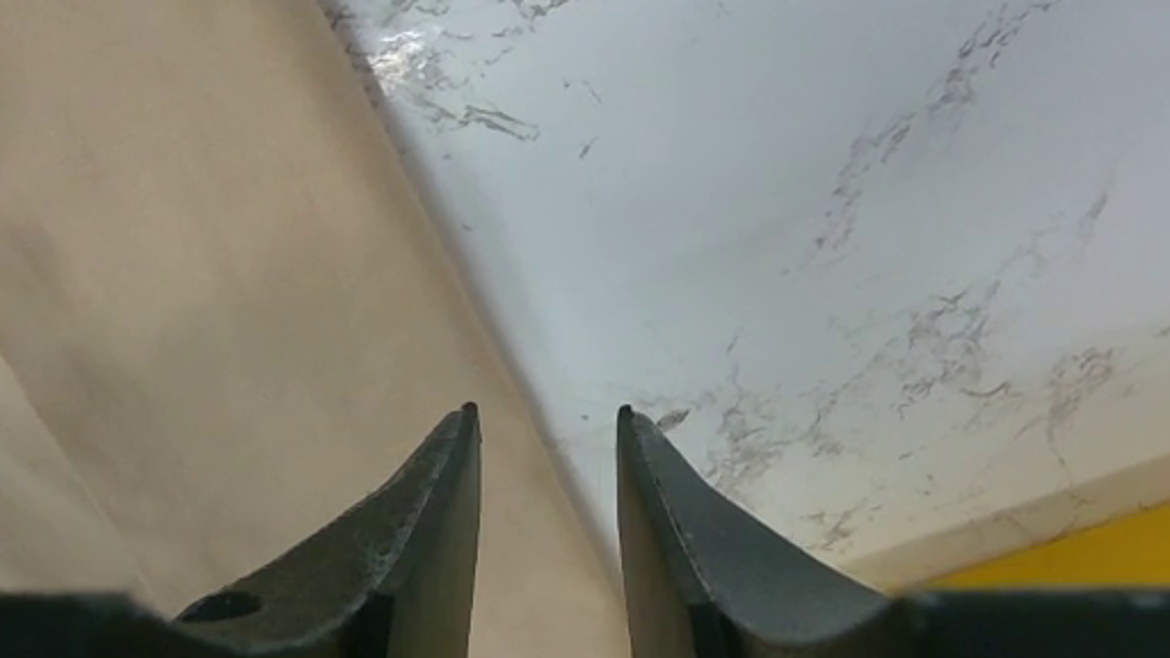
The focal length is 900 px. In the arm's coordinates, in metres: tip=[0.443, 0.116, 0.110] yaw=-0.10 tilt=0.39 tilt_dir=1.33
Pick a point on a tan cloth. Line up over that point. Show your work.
Tan cloth: at (154, 314)
Where the gripper would land: (527, 221)
Offset right in the image ≈ -0.103 m
Offset up in the image ≈ -0.026 m
Image right, in the arm's axes = (cos(yaw), sin(yaw)) = (cos(-0.10), sin(-0.10)) = (0.995, -0.100)
Image up, in the arm's axes = (-sin(yaw), cos(yaw)) = (0.100, 0.995)
Move = offset right × image right + offset up × image up = -0.103 × (0.995, -0.100) + (-0.026) × (0.100, 0.995) = (-0.105, -0.016) m
Goal = tip + move = (0.443, 0.116) + (-0.105, -0.016) = (0.338, 0.100) m
Distance to move = √((-0.105)² + (-0.016)²) = 0.106 m
Lined up already (within 0.02 m)? 0.106 ≥ 0.02, so no
